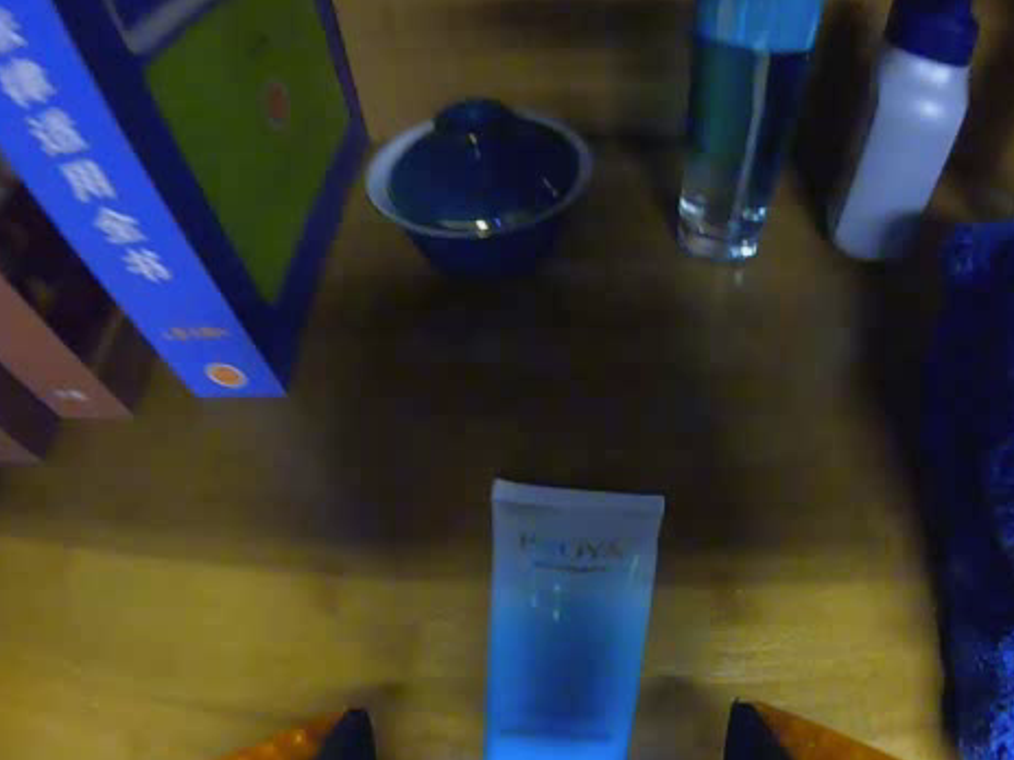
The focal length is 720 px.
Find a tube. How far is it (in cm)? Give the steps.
Position in the image: (564, 678)
Endpoints: (486, 683), (637, 697)
Size in pixels = sqrt((637 - 486)**2 + (697 - 683)**2) = 152 px
Real size ~ 3.3 cm
Distance = focal length * real size / size in pixels = 720 * 3.3 / 152 = 15.6 cm
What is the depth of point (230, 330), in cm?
20.7
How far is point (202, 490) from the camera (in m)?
0.218
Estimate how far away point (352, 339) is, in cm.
24.7
